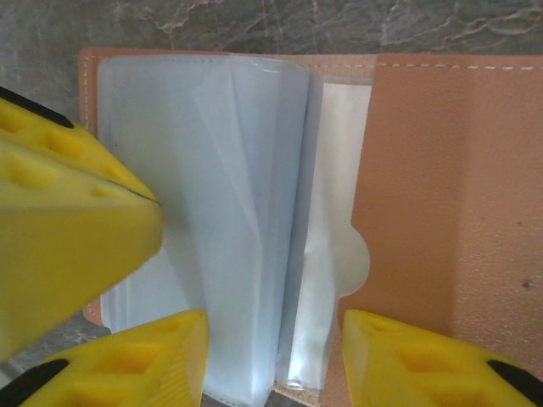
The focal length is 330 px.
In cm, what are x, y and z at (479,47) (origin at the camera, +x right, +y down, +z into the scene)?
(4.5, -3.4, 7.2)

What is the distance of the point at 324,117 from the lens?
0.088 metres

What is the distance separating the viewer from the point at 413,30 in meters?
0.077

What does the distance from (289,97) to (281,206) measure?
2.7 centimetres

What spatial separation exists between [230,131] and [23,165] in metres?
0.043

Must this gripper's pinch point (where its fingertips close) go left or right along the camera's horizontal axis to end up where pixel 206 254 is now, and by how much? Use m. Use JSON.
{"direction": "left", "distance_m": 0.019}

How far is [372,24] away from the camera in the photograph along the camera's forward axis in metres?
0.081

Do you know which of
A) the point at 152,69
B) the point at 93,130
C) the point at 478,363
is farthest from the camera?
the point at 93,130

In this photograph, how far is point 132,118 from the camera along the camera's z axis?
9.2 centimetres

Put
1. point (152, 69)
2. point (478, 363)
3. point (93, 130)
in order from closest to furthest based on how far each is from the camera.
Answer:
point (478, 363)
point (152, 69)
point (93, 130)

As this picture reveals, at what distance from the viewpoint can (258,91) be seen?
0.075 m

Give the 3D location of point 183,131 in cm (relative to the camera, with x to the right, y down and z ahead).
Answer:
(-2.3, -1.8, 8.4)

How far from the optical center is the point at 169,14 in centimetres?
10.9

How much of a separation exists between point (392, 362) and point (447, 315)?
0.028 m

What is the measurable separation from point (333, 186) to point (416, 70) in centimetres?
3.4

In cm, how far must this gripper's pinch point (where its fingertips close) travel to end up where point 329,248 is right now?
2.6

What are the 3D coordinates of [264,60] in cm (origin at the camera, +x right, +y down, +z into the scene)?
(-0.2, -3.1, 7.4)

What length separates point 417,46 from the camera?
7.7 cm

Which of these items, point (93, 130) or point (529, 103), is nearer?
point (529, 103)

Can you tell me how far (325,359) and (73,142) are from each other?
0.093 metres

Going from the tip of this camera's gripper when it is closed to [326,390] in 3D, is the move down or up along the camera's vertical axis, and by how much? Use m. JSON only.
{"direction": "down", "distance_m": 0.024}

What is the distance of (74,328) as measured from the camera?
0.166 meters

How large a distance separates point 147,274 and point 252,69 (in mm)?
69

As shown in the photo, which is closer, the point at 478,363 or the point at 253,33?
the point at 478,363

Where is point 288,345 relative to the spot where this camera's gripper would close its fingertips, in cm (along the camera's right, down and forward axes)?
(0.4, 1.0, 1.0)

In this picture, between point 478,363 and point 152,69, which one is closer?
point 478,363

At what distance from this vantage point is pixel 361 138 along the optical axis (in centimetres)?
8.5
